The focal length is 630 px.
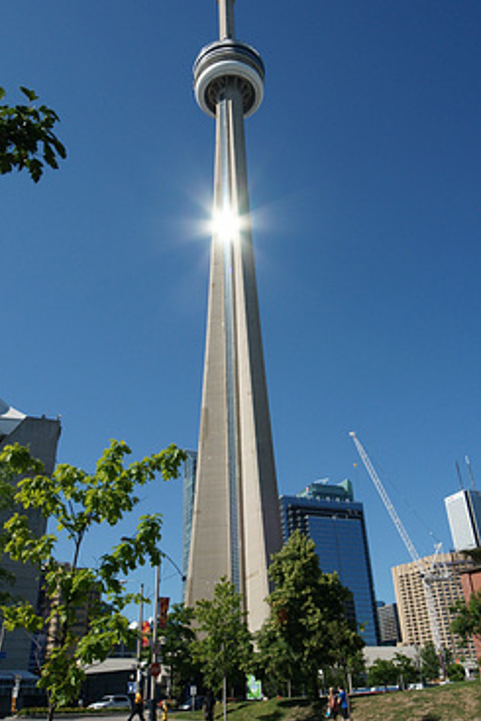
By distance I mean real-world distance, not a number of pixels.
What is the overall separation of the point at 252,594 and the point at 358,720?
1445 inches

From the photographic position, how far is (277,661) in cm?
3707

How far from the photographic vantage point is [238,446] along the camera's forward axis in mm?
76040

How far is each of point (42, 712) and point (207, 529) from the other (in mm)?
26854

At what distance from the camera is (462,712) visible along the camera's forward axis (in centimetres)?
2664

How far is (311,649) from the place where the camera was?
118 feet

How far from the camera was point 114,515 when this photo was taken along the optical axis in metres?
8.19

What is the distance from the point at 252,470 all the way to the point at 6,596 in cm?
5632

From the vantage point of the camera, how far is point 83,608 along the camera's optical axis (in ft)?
28.2

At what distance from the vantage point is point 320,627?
35.7 metres

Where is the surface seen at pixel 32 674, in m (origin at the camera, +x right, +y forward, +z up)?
(-24.78, 77.04, -37.11)

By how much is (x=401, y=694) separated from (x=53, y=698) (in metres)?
30.3

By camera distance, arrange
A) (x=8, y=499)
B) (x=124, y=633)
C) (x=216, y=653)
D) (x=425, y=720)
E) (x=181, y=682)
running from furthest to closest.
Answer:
1. (x=181, y=682)
2. (x=216, y=653)
3. (x=425, y=720)
4. (x=8, y=499)
5. (x=124, y=633)

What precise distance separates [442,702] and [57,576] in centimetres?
2612

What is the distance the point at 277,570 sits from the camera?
39.1 meters

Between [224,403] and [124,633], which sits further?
[224,403]

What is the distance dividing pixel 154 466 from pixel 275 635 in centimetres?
3271

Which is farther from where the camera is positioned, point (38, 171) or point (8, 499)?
point (8, 499)

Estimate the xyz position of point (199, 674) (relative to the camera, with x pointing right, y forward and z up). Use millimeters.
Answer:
(-3356, 52272, -25136)

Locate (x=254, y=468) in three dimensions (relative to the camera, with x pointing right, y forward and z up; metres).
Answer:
(1.46, 70.12, -11.67)

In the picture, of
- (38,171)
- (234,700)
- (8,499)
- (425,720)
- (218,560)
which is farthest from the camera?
(218,560)

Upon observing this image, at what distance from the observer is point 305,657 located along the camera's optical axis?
1425 inches

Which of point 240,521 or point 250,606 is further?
point 240,521
